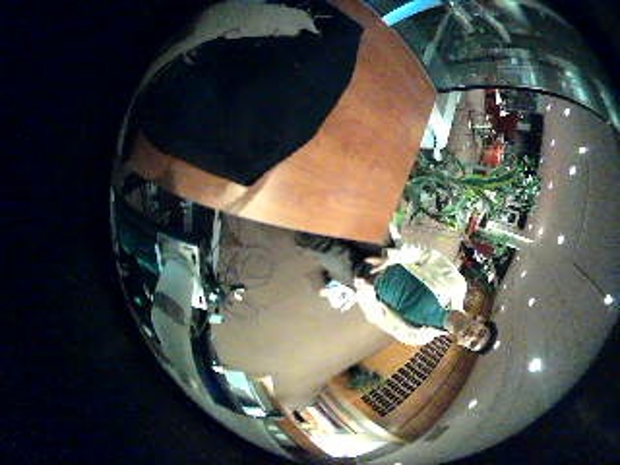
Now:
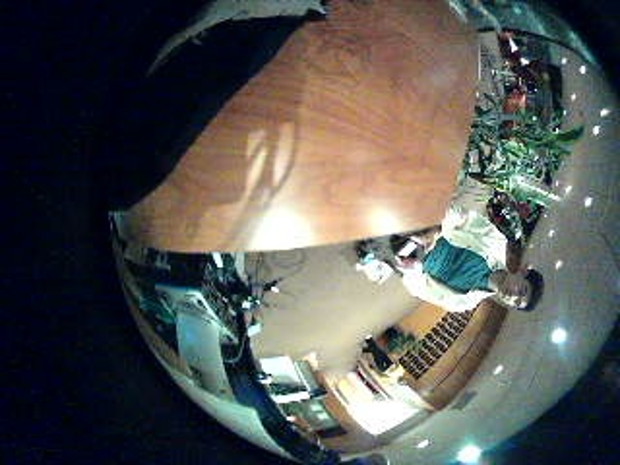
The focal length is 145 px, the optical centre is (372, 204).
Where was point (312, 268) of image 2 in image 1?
[278, 285]
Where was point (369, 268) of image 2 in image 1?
[332, 294]
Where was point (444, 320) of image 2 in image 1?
[413, 361]
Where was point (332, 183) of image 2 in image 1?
[306, 195]
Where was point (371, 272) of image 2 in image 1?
[334, 298]
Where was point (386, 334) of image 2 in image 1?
[349, 372]
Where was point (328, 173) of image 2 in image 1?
[305, 190]
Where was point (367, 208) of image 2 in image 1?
[323, 213]
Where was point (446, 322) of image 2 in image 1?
[415, 363]
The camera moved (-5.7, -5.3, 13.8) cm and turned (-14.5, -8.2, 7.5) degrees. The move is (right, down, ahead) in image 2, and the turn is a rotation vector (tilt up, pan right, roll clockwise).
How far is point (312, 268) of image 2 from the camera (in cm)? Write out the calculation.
In image 1: (278, 285)
Lens distortion: too large to triangulate
Estimated depth ≈ 110.1 cm
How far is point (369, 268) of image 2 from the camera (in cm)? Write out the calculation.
In image 1: (332, 294)
Lens distortion: too large to triangulate
Estimated depth ≈ 121.9 cm
